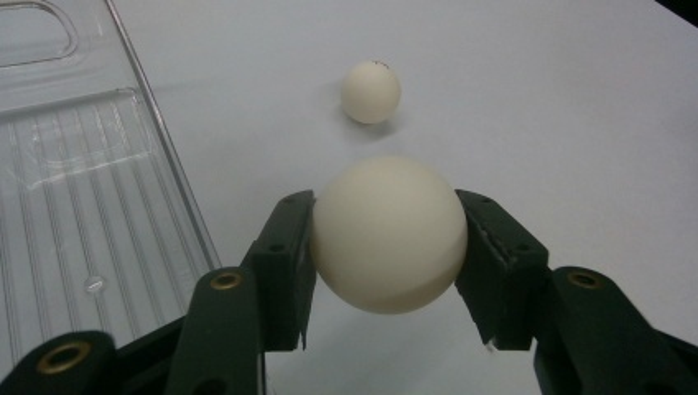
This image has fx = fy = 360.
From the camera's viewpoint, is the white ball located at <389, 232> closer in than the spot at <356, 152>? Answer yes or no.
Yes.
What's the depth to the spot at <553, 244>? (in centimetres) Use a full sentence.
The camera is separated from the spot at <553, 244> by 21.9 cm.
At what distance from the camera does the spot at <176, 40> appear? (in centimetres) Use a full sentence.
Measured from the camera, the spot at <176, 40> is 25.2 cm away.
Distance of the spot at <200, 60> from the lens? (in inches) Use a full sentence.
Measured from the camera, the spot at <200, 60> is 9.7 in away.
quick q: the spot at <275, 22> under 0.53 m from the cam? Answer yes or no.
Yes.
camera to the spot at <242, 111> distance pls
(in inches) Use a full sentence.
From the lens, the spot at <242, 111> is about 9.1 in away.
